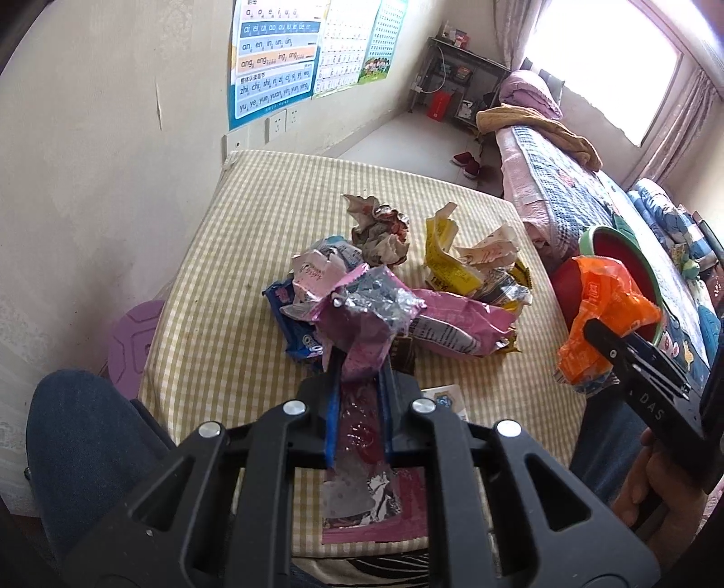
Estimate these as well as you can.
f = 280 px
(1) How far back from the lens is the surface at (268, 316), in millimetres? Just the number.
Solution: 263
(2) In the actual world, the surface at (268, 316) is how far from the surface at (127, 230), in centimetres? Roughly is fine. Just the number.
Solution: 45
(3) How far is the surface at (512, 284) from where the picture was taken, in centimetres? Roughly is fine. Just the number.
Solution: 31
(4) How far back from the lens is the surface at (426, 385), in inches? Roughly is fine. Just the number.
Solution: 10
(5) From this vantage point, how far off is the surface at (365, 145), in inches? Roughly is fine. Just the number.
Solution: 57
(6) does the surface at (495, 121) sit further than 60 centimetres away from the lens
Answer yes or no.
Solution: Yes.
